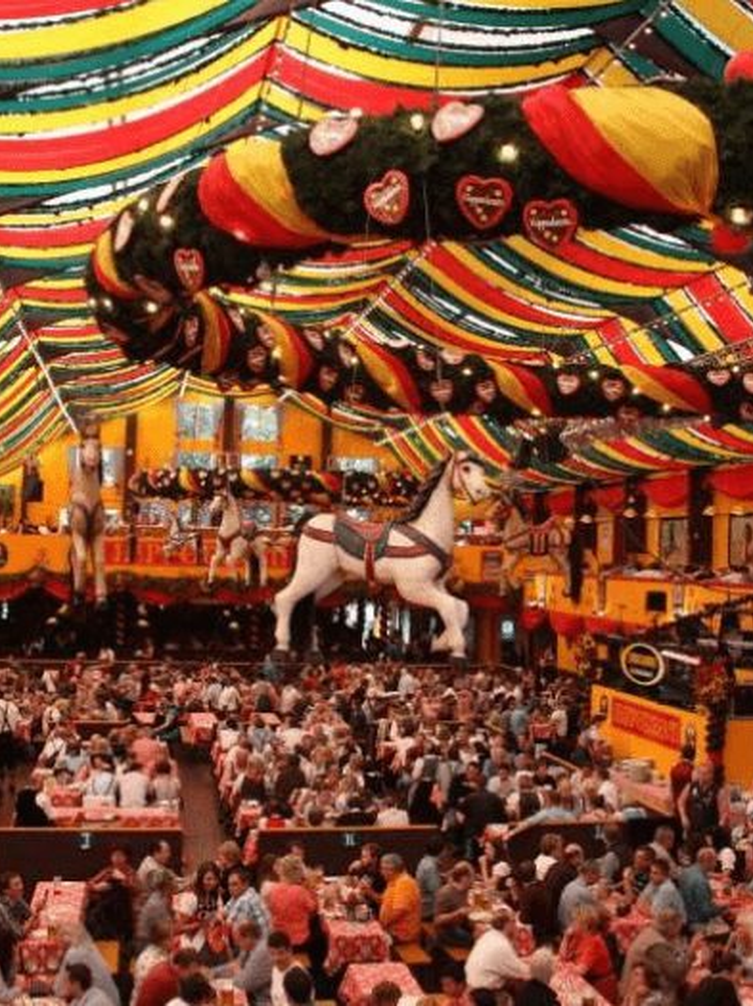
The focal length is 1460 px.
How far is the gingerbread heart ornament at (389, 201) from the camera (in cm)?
406.2
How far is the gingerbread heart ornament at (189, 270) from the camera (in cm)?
454.7
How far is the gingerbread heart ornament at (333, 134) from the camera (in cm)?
415.6
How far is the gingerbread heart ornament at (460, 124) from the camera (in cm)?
403.9
